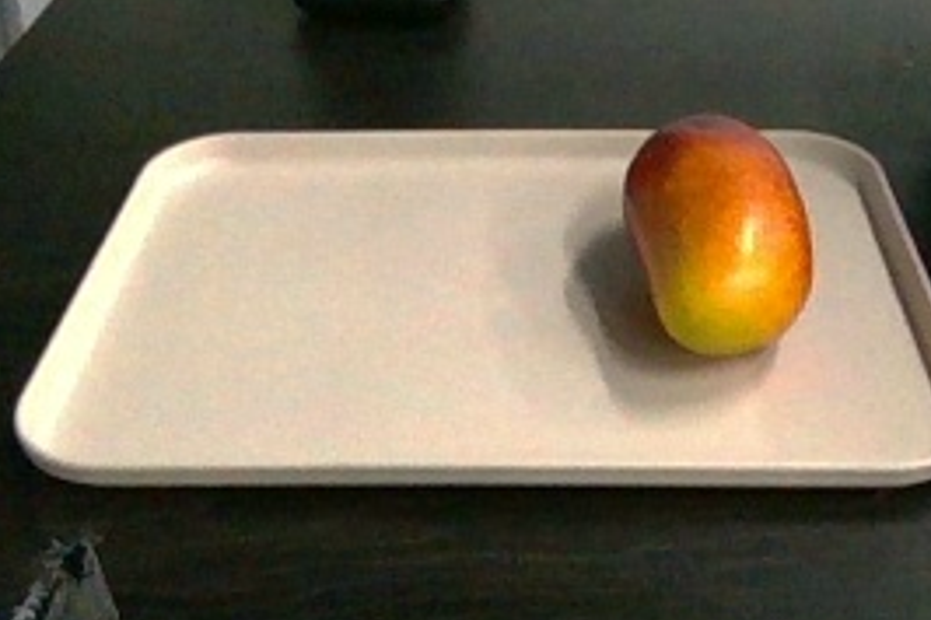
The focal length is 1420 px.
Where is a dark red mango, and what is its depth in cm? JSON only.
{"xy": [719, 232], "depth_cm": 45.6}
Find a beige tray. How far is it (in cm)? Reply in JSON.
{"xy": [341, 359], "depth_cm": 48.2}
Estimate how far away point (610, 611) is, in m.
0.39
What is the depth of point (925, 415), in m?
0.45
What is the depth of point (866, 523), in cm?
41.1
